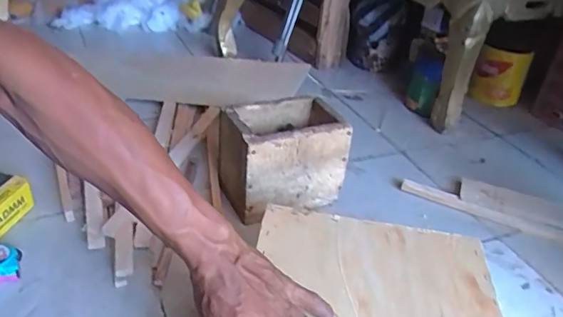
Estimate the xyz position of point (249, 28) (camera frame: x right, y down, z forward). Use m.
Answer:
(-0.095, -0.380, 1.423)

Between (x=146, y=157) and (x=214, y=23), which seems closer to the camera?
(x=146, y=157)

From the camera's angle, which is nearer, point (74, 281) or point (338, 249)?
point (338, 249)

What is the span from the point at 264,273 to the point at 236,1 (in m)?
0.856

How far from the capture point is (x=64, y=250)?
0.755 meters

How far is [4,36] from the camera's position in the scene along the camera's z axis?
14.69 inches

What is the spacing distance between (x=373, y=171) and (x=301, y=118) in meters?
0.222

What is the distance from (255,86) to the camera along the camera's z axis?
1.234 meters

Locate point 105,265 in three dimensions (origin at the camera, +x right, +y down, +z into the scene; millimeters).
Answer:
(-263, 160, 729)

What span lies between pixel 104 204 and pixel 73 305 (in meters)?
0.188

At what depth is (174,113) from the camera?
42.56 inches

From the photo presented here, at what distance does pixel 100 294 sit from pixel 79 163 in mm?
341

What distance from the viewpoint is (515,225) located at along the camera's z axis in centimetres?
91.3

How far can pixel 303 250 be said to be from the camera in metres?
0.582

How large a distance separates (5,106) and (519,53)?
1.237 metres

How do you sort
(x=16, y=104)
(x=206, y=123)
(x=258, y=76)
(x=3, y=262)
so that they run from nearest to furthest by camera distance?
(x=16, y=104)
(x=3, y=262)
(x=206, y=123)
(x=258, y=76)

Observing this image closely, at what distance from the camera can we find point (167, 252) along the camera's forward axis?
0.749 m

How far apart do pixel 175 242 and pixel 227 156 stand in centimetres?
38.6

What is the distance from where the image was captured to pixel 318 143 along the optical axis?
0.786 meters

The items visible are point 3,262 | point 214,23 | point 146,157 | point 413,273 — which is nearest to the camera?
point 146,157

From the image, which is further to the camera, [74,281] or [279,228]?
[74,281]

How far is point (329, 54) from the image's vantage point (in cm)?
124.5

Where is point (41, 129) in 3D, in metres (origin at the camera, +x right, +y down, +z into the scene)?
(-0.198, -0.024, 0.402)
